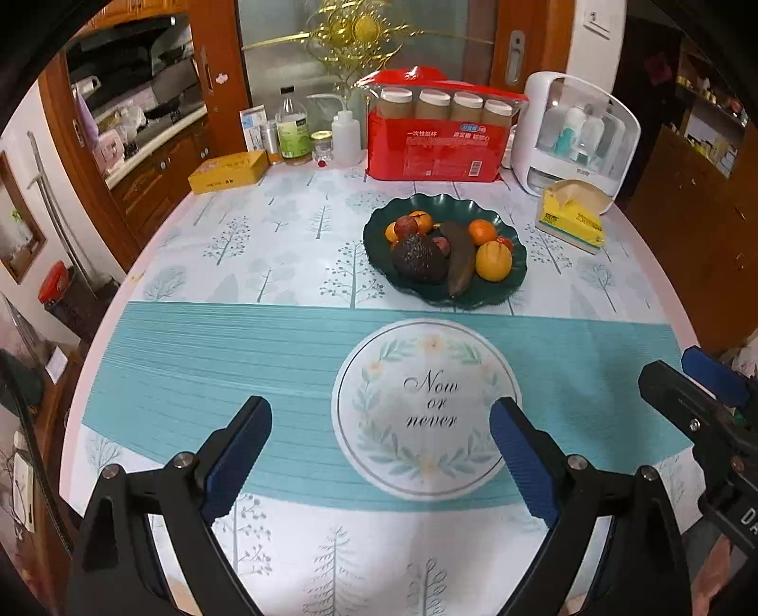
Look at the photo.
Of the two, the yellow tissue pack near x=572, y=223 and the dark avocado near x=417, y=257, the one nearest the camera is the dark avocado.
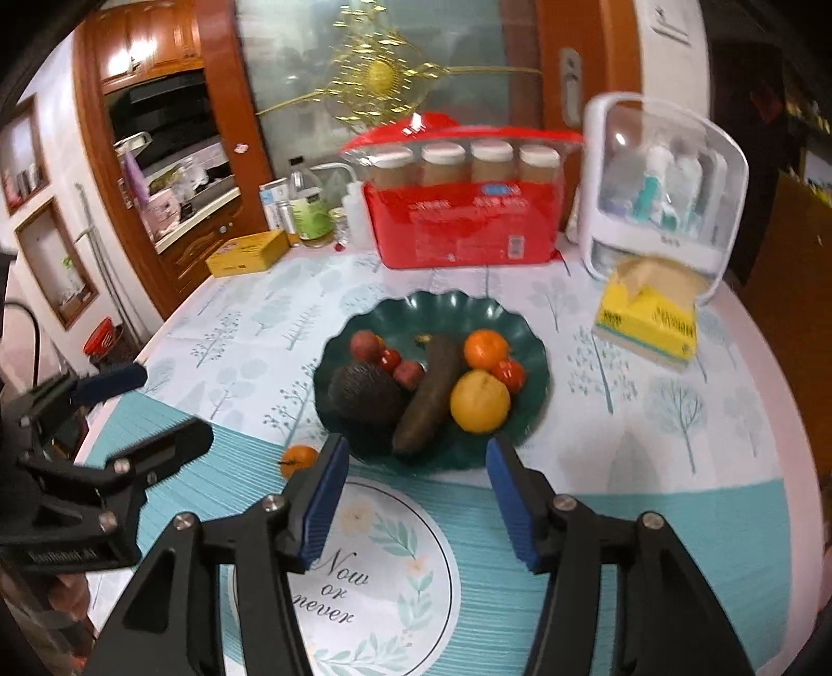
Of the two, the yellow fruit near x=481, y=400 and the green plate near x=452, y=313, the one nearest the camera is the yellow fruit.
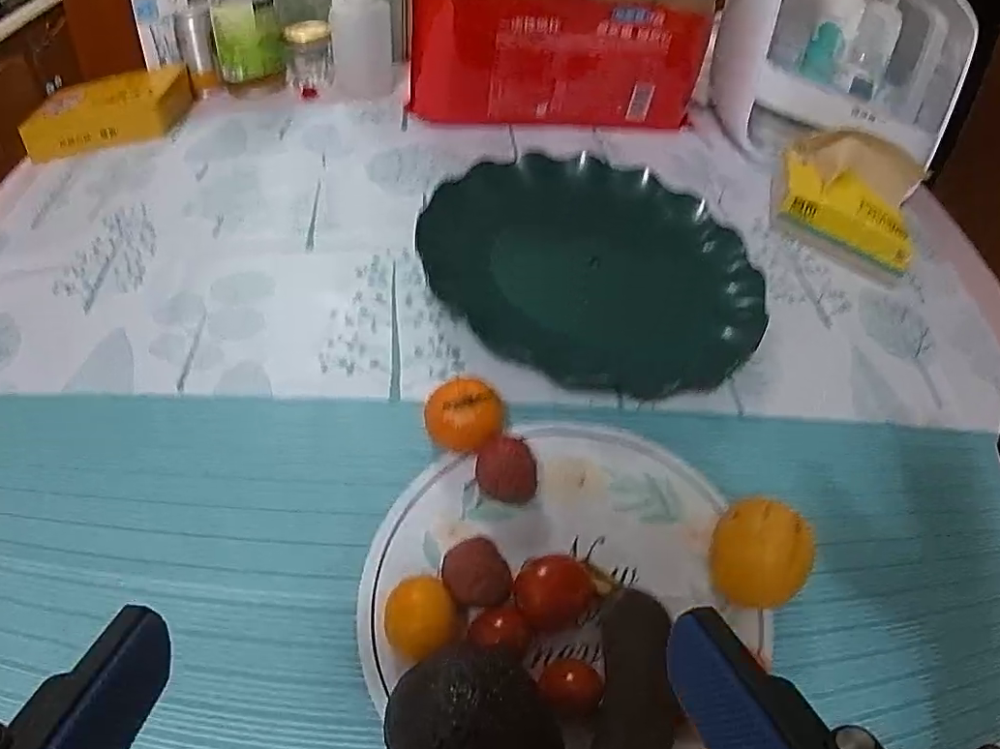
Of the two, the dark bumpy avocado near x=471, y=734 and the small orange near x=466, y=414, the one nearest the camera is the dark bumpy avocado.
